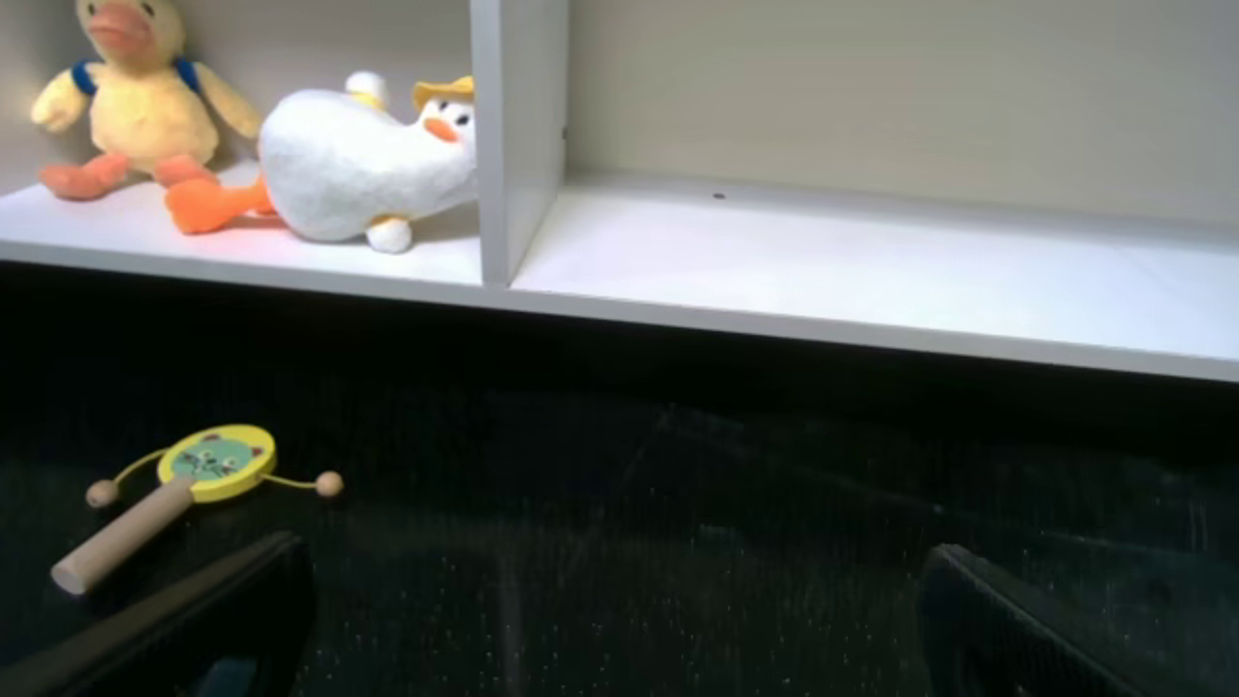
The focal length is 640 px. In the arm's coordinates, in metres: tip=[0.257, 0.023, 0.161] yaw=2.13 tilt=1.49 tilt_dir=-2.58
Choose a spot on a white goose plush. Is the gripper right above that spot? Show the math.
White goose plush: at (362, 173)
Spot straight below the gripper: below the picture
Offset right in the picture ≈ -0.133 m
Offset up in the picture ≈ 0.249 m
Picture right, in the arm's axes = (cos(yaw), sin(yaw)) = (cos(2.13), sin(2.13)) = (-0.531, 0.848)
Picture up, in the arm's axes = (-sin(yaw), cos(yaw)) = (-0.848, -0.531)
Move = offset right · picture right + offset up · picture up = -0.133 · (-0.531, 0.848) + 0.249 · (-0.848, -0.531) = (-0.141, -0.245) m
Goal = tip + move = (0.257, 0.023) + (-0.141, -0.245) = (0.116, -0.222) m
Length of the move = √((-0.141)² + (-0.245)²) = 0.283 m
Lined up (within 0.02 m)? 0.283 ≥ 0.02, so no
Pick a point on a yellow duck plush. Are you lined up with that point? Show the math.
Yellow duck plush: at (151, 128)
Spot straight below the gripper: below the picture
Offset right in the picture ≈ -0.287 m
Offset up in the picture ≈ 0.321 m
Picture right, in the arm's axes = (cos(yaw), sin(yaw)) = (cos(2.13), sin(2.13)) = (-0.531, 0.848)
Picture up, in the arm's axes = (-sin(yaw), cos(yaw)) = (-0.848, -0.531)
Move = offset right · picture right + offset up · picture up = -0.287 · (-0.531, 0.848) + 0.321 · (-0.848, -0.531) = (-0.120, -0.414) m
Goal = tip + move = (0.257, 0.023) + (-0.120, -0.414) = (0.137, -0.391) m
Length of the move = √((-0.120)² + (-0.414)²) = 0.431 m
Lined up (within 0.02 m)? 0.431 ≥ 0.02, so no
